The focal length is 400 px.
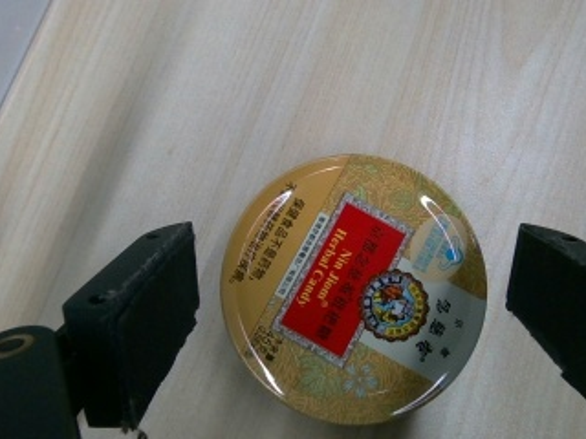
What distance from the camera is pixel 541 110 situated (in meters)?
0.134

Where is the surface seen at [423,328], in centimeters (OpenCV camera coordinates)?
(3.4, 2.8, 10.1)

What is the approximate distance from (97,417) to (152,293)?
0.022 m

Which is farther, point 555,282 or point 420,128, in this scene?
point 420,128

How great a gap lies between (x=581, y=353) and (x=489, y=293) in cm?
5.5

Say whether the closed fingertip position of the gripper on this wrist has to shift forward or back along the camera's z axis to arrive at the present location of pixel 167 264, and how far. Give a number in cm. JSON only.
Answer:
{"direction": "back", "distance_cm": 3.1}

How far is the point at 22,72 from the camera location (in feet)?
0.458

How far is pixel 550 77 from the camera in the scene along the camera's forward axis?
0.135 meters

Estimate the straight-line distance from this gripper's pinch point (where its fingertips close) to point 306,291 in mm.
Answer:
20

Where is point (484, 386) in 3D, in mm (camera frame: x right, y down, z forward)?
(60, 53, 121)

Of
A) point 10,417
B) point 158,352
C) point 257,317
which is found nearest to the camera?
point 10,417

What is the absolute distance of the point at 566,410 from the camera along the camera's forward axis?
0.119m

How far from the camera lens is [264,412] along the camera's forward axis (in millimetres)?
121

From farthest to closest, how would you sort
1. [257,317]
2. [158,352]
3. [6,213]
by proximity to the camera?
1. [6,213]
2. [257,317]
3. [158,352]

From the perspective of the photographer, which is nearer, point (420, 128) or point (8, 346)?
point (8, 346)

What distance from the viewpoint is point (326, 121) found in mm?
135

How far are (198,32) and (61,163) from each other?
64 millimetres

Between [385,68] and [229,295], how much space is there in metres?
0.094

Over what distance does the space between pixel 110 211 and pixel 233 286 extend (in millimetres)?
55

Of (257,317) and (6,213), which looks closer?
(257,317)

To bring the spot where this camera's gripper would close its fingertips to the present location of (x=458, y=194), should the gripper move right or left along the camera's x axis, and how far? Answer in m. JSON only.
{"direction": "right", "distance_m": 0.038}

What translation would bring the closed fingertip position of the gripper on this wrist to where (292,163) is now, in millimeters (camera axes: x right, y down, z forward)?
(-18, -25, 21)

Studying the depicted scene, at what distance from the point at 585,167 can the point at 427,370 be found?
93 mm

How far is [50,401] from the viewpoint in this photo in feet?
0.169

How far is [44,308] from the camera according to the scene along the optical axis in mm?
128

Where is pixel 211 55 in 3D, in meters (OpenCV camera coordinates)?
(-0.028, -0.057, 0.139)

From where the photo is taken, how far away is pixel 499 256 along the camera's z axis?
0.416ft
